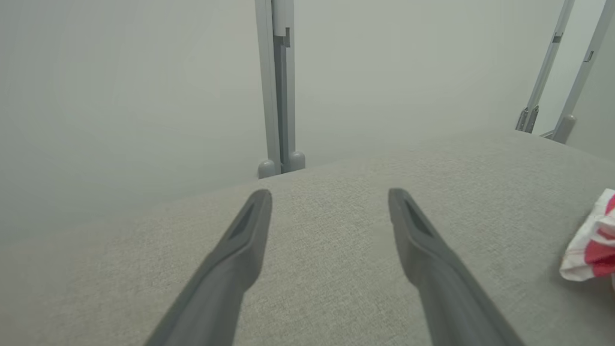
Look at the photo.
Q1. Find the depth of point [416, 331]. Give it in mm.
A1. Approx. 170 millimetres.

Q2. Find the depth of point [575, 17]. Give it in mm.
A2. Approx. 872 millimetres.

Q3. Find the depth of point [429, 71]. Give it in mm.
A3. Approx. 754 millimetres.

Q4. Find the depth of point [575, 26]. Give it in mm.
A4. Approx. 876 millimetres.

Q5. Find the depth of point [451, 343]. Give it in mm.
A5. Approx. 58 millimetres.

